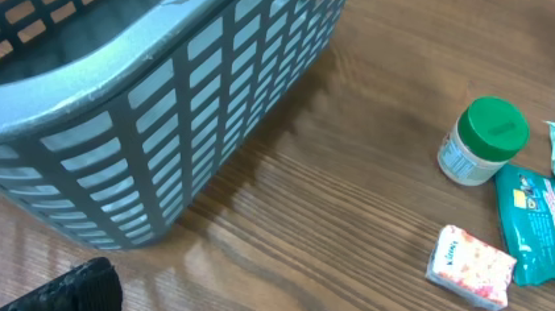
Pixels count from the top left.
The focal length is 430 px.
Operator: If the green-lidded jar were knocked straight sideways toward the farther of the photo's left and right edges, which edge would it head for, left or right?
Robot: Left.
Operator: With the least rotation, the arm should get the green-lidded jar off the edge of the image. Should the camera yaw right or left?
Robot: Left.
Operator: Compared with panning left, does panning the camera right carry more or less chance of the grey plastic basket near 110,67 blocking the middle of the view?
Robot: Less.
